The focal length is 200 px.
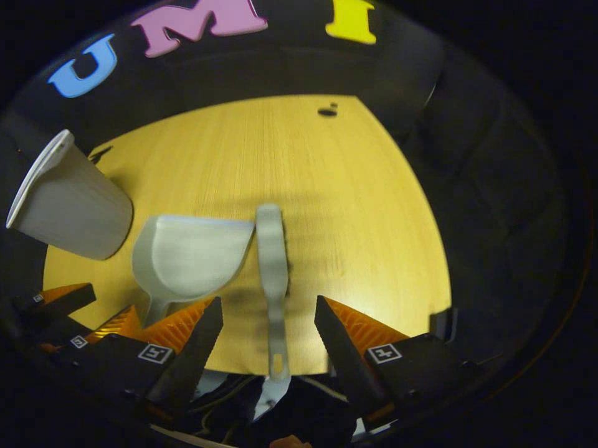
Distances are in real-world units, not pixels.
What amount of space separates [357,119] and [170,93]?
23.21 inches

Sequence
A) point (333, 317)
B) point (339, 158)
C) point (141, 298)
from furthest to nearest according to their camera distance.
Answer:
1. point (339, 158)
2. point (141, 298)
3. point (333, 317)

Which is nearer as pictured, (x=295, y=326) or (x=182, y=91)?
(x=295, y=326)

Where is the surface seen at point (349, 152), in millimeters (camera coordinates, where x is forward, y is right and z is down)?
(403, 115, -177)

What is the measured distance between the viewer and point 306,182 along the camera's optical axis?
35.8 cm

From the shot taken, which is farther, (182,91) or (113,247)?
(182,91)

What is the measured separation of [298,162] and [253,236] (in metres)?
0.191

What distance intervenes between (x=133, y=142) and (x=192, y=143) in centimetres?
28.0

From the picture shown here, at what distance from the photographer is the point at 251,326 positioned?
0.240 m

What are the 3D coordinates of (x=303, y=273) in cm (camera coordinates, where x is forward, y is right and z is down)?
(28.3, 0.7, 8.2)

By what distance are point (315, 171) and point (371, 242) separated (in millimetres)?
182

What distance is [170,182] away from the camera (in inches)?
13.85

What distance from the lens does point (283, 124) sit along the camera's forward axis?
1.468 feet

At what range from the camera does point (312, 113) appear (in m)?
0.475

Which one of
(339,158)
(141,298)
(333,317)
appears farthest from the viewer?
(339,158)

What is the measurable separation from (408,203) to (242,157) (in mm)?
354

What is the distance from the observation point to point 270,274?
0.261 m

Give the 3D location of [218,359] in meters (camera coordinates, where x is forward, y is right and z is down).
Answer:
(0.210, -0.108, 0.229)

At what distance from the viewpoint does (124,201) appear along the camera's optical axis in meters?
0.283

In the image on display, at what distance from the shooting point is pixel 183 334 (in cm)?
8.1

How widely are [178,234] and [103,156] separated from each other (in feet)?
1.890

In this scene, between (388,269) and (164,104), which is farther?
(164,104)

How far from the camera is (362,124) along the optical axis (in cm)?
46.3
